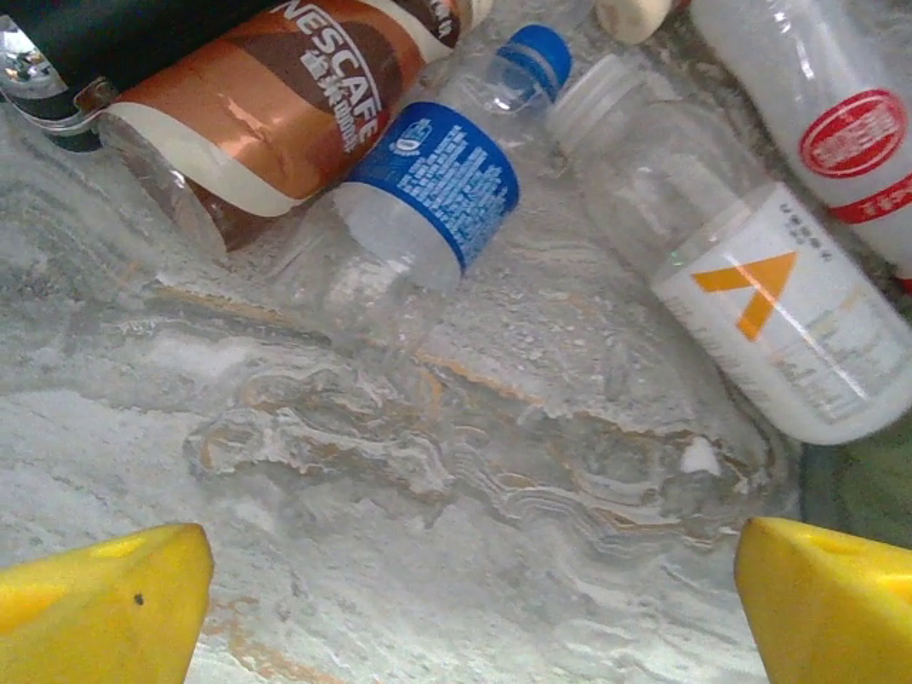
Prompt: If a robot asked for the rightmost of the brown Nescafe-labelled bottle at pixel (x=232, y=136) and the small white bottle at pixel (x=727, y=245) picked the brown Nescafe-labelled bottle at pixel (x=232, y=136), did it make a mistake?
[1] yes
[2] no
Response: [1]

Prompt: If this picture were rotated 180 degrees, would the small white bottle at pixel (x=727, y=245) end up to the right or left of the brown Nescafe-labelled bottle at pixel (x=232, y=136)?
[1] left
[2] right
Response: [1]

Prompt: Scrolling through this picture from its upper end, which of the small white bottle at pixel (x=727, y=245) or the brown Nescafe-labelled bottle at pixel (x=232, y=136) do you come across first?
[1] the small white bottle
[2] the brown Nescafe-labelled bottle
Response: [2]

